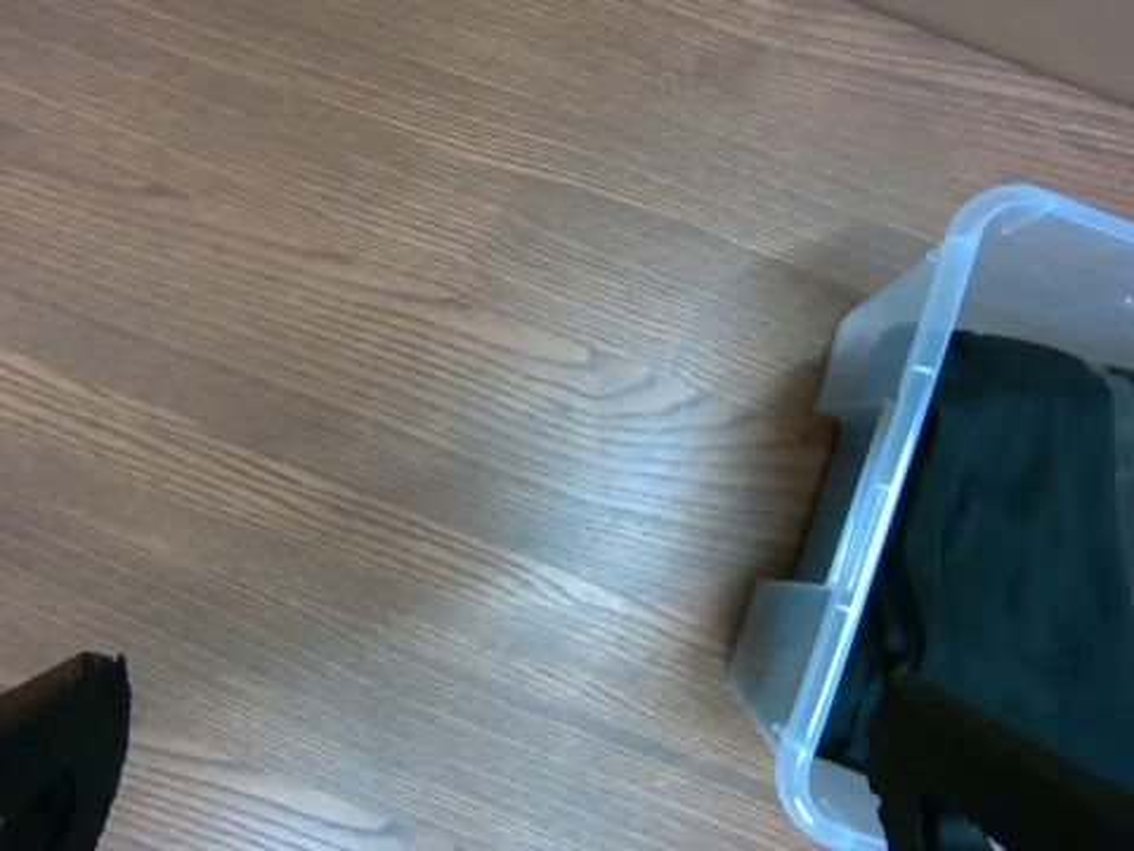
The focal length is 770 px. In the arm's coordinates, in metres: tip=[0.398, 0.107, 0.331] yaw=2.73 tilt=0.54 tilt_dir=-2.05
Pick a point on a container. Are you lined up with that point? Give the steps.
Container: pixel (1054, 275)
Where the gripper would land: (470, 537)
Offset right in the picture ≈ 0.267 m
Offset up in the picture ≈ 0.126 m
Picture right, in the arm's axes = (cos(yaw), sin(yaw)) = (cos(2.73), sin(2.73)) = (-0.916, 0.400)
Picture up, in the arm's axes = (-sin(yaw), cos(yaw)) = (-0.400, -0.916)
Move = offset right × picture right + offset up × picture up = 0.267 × (-0.916, 0.400) + 0.126 × (-0.400, -0.916) = (-0.295, -0.009) m
Goal = tip + move = (0.398, 0.107) + (-0.295, -0.009) = (0.103, 0.098) m
Length of the move = √((-0.295)² + (-0.009)²) = 0.295 m
Lined up (within 0.02 m)? 0.295 ≥ 0.02, so no
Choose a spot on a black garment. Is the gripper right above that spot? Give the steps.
Black garment: pixel (1061, 592)
Where the gripper would land: (470, 537)
Offset right in the picture ≈ 0.249 m
Offset up in the picture ≈ -0.015 m
Picture right, in the arm's axes = (cos(yaw), sin(yaw)) = (cos(2.73), sin(2.73)) = (-0.916, 0.400)
Picture up, in the arm's axes = (-sin(yaw), cos(yaw)) = (-0.400, -0.916)
Move = offset right × picture right + offset up × picture up = 0.249 × (-0.916, 0.400) + (-0.015) × (-0.400, -0.916) = (-0.222, 0.113) m
Goal = tip + move = (0.398, 0.107) + (-0.222, 0.113) = (0.176, 0.220) m
Length of the move = √((-0.222)² + 0.113²) = 0.249 m
Lined up (within 0.02 m)? 0.249 ≥ 0.02, so no
